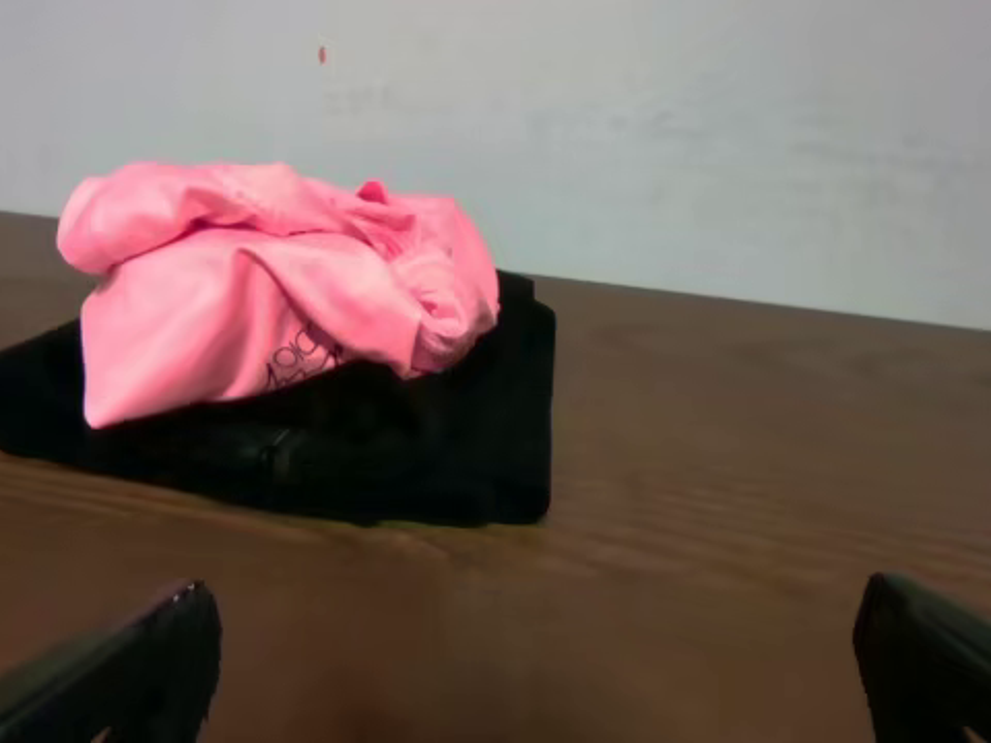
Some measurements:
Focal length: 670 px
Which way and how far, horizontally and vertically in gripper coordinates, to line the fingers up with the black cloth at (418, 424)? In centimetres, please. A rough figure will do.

You'd move 5 centimetres left and 10 centimetres down.

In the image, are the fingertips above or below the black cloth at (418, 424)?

In the image, the fingertips are below the black cloth at (418, 424).

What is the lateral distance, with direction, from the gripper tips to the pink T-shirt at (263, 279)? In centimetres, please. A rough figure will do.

My estimate is 11 centimetres left.

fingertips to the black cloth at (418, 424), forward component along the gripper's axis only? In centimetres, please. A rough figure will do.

Around 22 centimetres to go.

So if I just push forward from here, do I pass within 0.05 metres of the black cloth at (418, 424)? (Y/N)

N

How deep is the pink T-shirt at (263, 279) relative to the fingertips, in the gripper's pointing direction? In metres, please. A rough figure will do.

0.20 metres or so.

